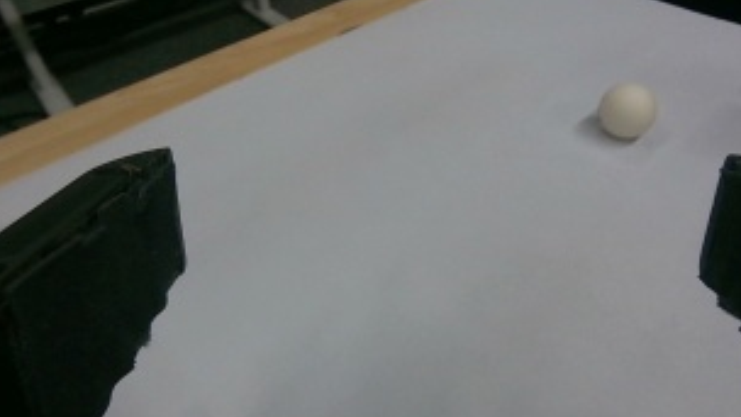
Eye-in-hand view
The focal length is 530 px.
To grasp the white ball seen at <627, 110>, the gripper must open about 3.9 centimetres.
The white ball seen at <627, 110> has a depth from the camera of 36.8 centimetres.
